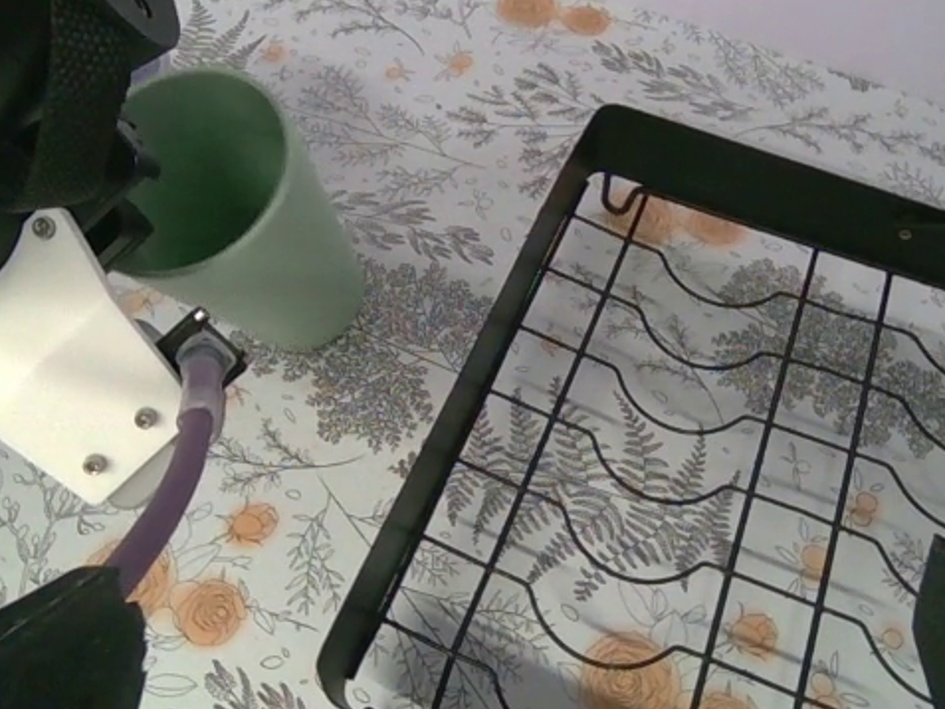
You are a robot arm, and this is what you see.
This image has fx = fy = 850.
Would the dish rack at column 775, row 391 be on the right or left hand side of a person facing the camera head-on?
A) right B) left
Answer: B
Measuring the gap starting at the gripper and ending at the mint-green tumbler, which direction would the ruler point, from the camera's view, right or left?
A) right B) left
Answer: B
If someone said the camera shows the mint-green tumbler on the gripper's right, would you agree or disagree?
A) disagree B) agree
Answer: A
